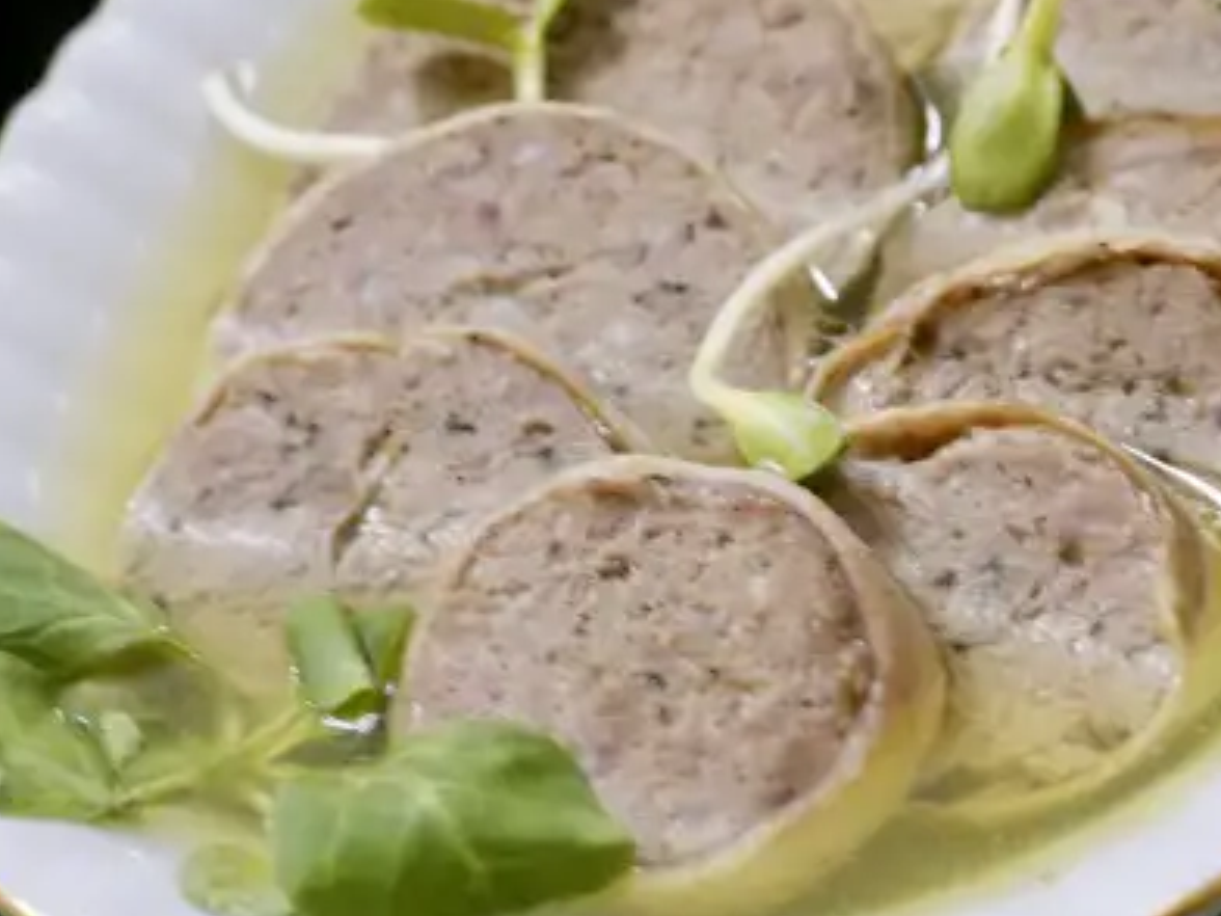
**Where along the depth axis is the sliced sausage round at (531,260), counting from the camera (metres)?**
0.448 metres

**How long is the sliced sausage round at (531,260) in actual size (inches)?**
2.3 inches

